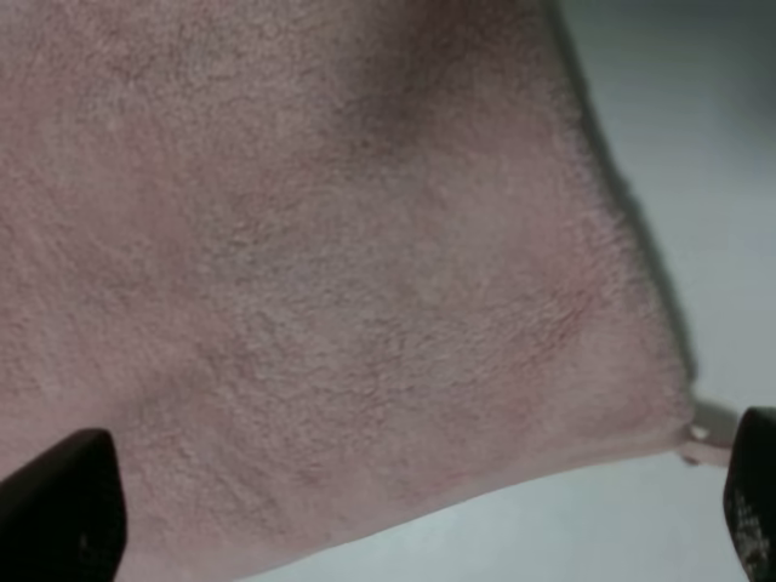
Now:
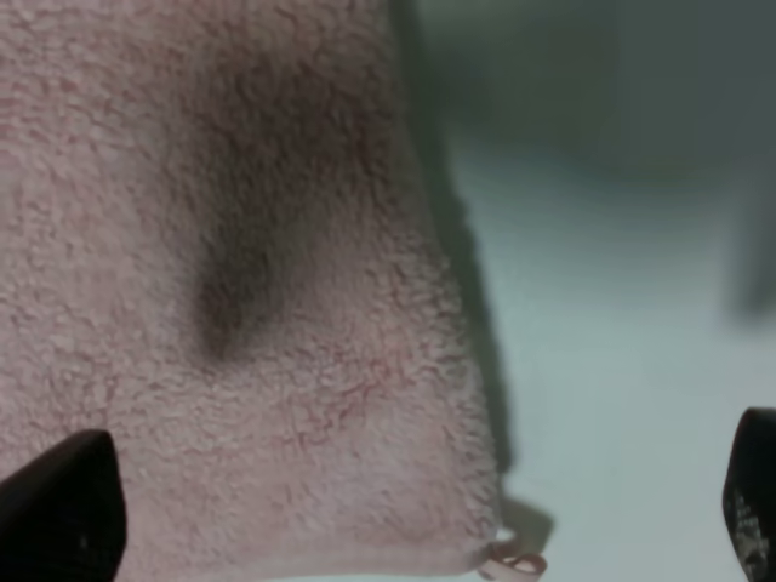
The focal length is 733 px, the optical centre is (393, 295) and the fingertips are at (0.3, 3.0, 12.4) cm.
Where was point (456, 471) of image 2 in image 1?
[652, 367]
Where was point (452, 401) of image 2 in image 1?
[641, 313]
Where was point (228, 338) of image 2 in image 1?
[473, 296]
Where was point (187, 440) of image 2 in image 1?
[452, 376]
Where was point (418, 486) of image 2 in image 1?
[625, 384]
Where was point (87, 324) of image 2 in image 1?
[383, 298]
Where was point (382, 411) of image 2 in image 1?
[590, 328]
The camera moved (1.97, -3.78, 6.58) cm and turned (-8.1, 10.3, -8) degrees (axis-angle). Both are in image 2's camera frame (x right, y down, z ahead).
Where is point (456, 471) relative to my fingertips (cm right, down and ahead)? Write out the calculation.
Same point in image 1: (652, 367)
Lens distortion: small
Without the rotation = (652, 367) rotated by (8.1, -10.3, 8) degrees = (506, 287)
Parallax in y = 287 − 471 = -184 px
Pixels from centre = 287 − 295 = -8 px
Depth = (focal length × move down − pixels from centre × move ahead) ÷ parallax = (733 × (-3.78) − (-8) × 6.58) ÷ (-184) = (-2770.74 − (-52.64)) ÷ (-184) = -2718.1 ÷ (-184) = 14.8 cm
Right of the camera = (x − centre x) × depth ÷ focal length = (456 − 393) × 14.8 ÷ 733 = 1.3 cm
Down from the camera = (y − centre y) × depth ÷ focal length = (471 − 295) × 14.8 ÷ 733 = 3.6 cm
Offset = (right, down, depth) − fingertips = (1.3, 3.6, 14.8) − (0.3, 3.0, 12.4) = (1.0, 0.6, 2.4) cm
Between the fingers? no
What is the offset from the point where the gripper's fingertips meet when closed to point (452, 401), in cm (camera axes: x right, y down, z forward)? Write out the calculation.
Same point in image 1: (641, 313)
Lens distortion: small
Without the rotation = (641, 313) rotated by (8.1, -10.3, 8) degrees = (504, 235)
Parallax in y = 235 − 401 = -166 px
Pixels from centre = 235 − 295 = -60 px
Depth = (focal length × move down − pixels from centre × move ahead) ÷ parallax = (733 × (-3.78) − (-60) × 6.58) ÷ (-166) = (-2770.74 − (-394.8)) ÷ (-166) = -2375.94 ÷ (-166) = 14.3 cm
Right of the camera = (x − centre x) × depth ÷ focal length = (452 − 393) × 14.3 ÷ 733 = 1.2 cm
Down from the camera = (y − centre y) × depth ÷ focal length = (401 − 295) × 14.3 ÷ 733 = 2.1 cm
Offset = (right, down, depth) − fingertips = (1.2, 2.1, 14.3) − (0.3, 3.0, 12.4) = (0.9, -0.9, 1.9) cm
Between the fingers? no
